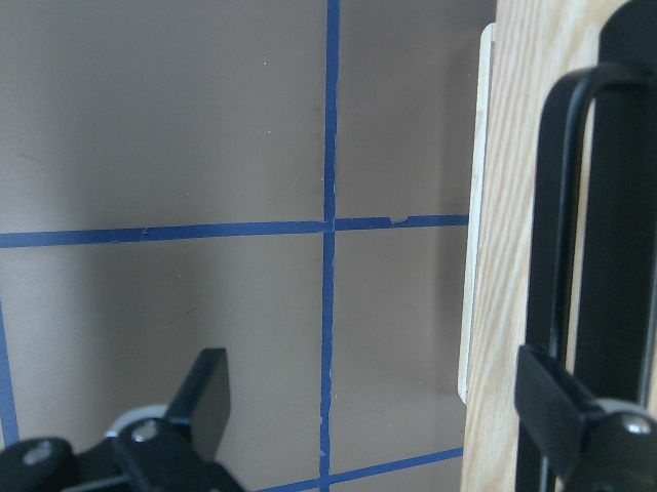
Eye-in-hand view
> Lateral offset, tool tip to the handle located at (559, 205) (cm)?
right 5.3
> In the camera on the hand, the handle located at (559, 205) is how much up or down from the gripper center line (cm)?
up 5.3
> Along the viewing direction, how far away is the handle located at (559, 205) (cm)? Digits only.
13.8
